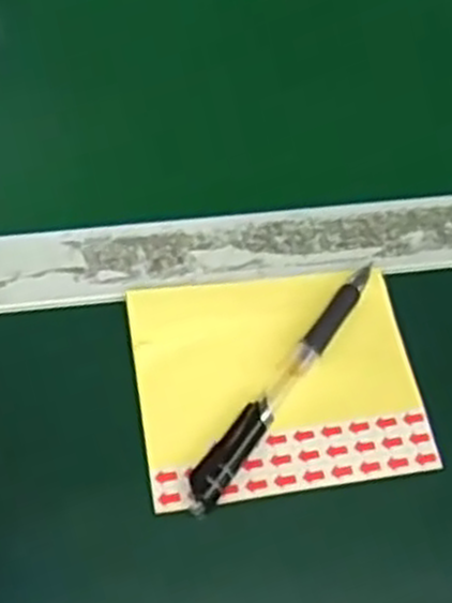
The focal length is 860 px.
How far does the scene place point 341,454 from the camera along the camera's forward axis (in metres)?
0.362

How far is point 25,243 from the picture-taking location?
15.88 inches

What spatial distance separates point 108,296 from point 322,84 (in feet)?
1.516

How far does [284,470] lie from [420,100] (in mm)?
461

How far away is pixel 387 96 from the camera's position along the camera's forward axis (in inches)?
29.47

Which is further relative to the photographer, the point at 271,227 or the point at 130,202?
the point at 130,202

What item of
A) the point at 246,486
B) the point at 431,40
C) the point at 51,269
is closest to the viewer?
the point at 246,486

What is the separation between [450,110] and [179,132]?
274 millimetres

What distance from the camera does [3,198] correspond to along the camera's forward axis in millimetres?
873

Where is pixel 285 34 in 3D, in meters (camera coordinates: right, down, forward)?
(0.055, -0.249, 0.800)

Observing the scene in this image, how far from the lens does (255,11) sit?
816 mm

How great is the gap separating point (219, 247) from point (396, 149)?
39.3 cm

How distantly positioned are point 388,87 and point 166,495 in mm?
505

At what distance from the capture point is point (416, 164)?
745 mm

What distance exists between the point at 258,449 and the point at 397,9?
49.1cm

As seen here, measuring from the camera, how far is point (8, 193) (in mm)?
873

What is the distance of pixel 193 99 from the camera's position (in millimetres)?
847

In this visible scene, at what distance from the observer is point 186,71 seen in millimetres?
846

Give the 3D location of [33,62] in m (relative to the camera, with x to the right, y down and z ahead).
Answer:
(-0.195, -0.243, 0.866)

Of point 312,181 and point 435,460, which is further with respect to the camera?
point 312,181

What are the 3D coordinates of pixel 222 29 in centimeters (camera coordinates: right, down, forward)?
(-0.4, -26.4, 82.8)

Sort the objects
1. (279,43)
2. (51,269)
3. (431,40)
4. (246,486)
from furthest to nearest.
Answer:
(279,43)
(431,40)
(51,269)
(246,486)

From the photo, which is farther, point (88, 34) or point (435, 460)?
point (88, 34)
